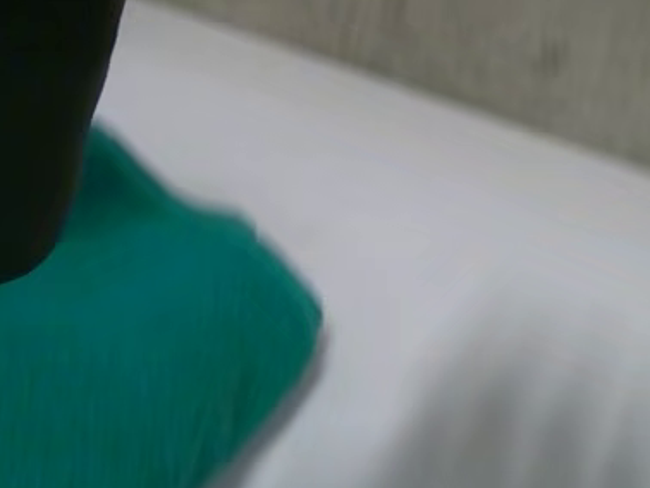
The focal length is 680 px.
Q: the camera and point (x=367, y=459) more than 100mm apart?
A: Yes.
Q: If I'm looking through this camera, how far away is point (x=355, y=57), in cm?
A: About 71.1cm.
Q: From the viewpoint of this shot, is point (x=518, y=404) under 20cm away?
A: No.
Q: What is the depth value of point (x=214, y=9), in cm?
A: About 79.3cm.
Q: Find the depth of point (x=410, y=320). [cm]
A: About 30.0cm.
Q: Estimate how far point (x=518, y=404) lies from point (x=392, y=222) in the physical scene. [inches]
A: About 6.0in.
